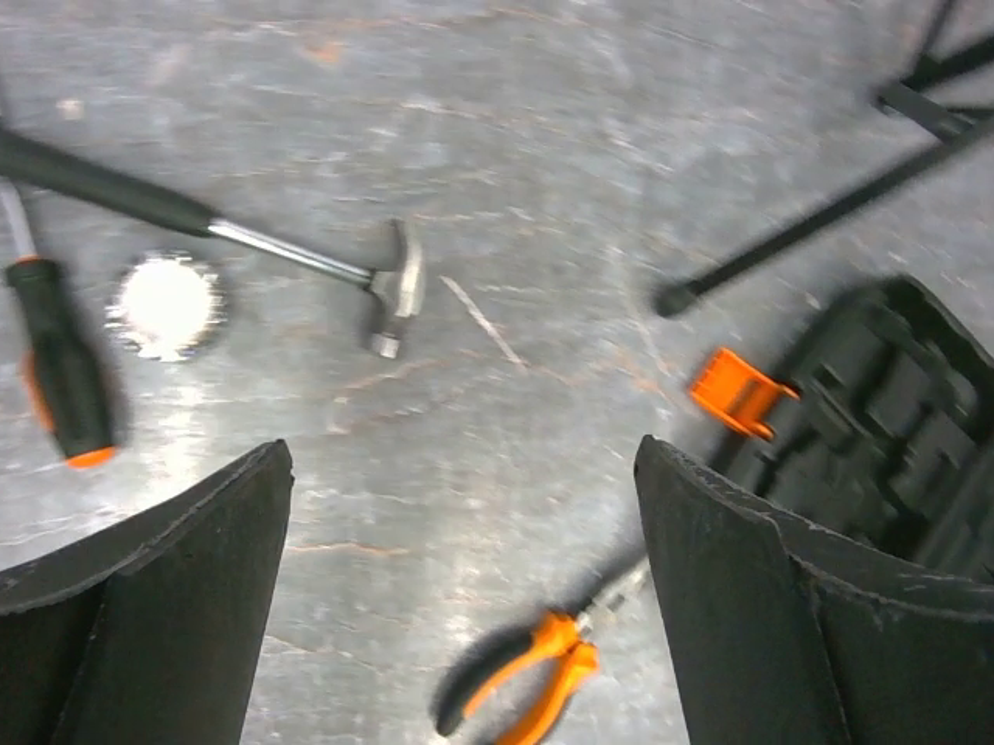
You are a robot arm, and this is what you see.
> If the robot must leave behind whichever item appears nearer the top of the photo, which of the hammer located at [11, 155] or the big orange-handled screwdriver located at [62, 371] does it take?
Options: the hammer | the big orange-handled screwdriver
the big orange-handled screwdriver
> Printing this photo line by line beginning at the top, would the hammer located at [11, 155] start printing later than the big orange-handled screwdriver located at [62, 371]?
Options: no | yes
no
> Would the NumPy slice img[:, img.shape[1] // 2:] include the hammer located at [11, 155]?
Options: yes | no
no
